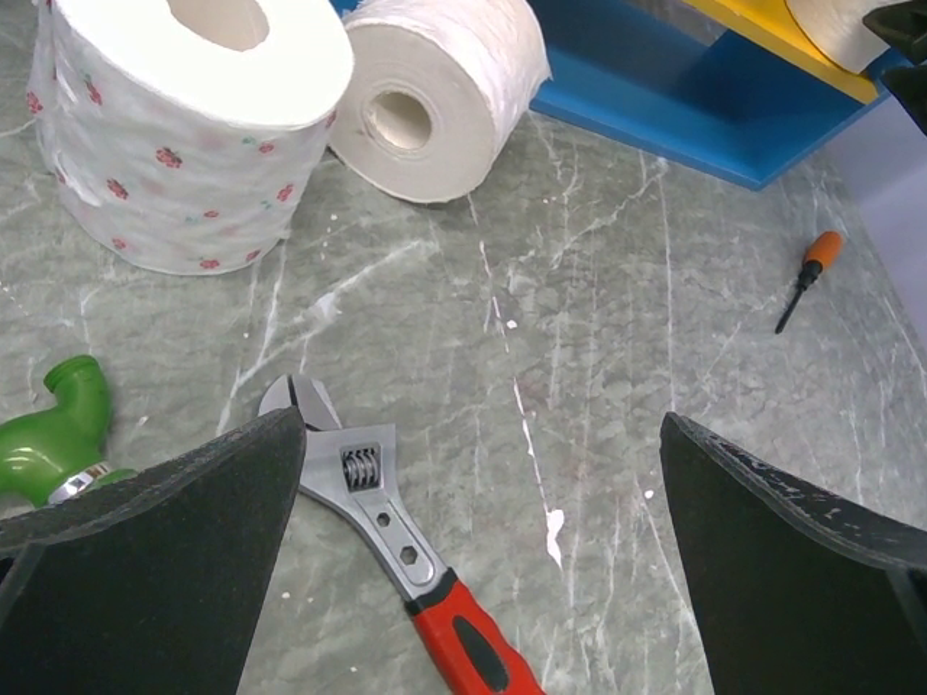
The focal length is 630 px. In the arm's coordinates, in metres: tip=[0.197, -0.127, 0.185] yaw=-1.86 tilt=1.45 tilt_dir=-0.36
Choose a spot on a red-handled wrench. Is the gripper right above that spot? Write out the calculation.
Red-handled wrench: at (346, 481)
Where the gripper would land: (280, 559)
Error right in the picture: about 0.021 m
Error up in the picture: about 0.037 m
Picture right, in the arm's axes = (cos(yaw), sin(yaw)) = (cos(-1.86), sin(-1.86)) = (-0.285, -0.958)
Picture up, in the arm's axes = (-sin(yaw), cos(yaw)) = (0.958, -0.285)
Move = error right * picture right + error up * picture up = 0.021 * (-0.285, -0.958) + 0.037 * (0.958, -0.285) = (0.029, -0.031) m
Target = tip + move = (0.197, -0.127) + (0.029, -0.031) = (0.226, -0.158) m
Distance to move = sqrt(0.029^2 + (-0.031)^2) = 0.042 m
Lined up (within 0.02 m)? 0.042 >= 0.02, so no
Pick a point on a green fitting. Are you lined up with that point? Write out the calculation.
Green fitting: at (39, 449)
Where the gripper would land: (280, 559)
Error right in the picture: about -0.099 m
Error up in the picture: about 0.021 m
Picture right, in the arm's axes = (cos(yaw), sin(yaw)) = (cos(-1.86), sin(-1.86)) = (-0.285, -0.958)
Picture up, in the arm's axes = (-sin(yaw), cos(yaw)) = (0.958, -0.285)
Move = error right * picture right + error up * picture up = -0.099 * (-0.285, -0.958) + 0.021 * (0.958, -0.285) = (0.048, 0.089) m
Target = tip + move = (0.197, -0.127) + (0.048, 0.089) = (0.245, -0.038) m
Distance to move = sqrt(0.048^2 + 0.089^2) = 0.101 m
Lined up (within 0.02 m)? 0.101 >= 0.02, so no
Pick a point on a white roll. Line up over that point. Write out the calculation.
White roll: at (189, 87)
Where the gripper would land: (280, 559)
Error right in the picture: about -0.090 m
Error up in the picture: about 0.130 m
Picture right, in the arm's axes = (cos(yaw), sin(yaw)) = (cos(-1.86), sin(-1.86)) = (-0.285, -0.958)
Picture up, in the arm's axes = (-sin(yaw), cos(yaw)) = (0.958, -0.285)
Move = error right * picture right + error up * picture up = -0.090 * (-0.285, -0.958) + 0.130 * (0.958, -0.285) = (0.150, 0.049) m
Target = tip + move = (0.197, -0.127) + (0.150, 0.049) = (0.347, -0.078) m
Distance to move = sqrt(0.150^2 + 0.049^2) = 0.158 m
Lined up already (within 0.02 m)? 0.158 >= 0.02, so no
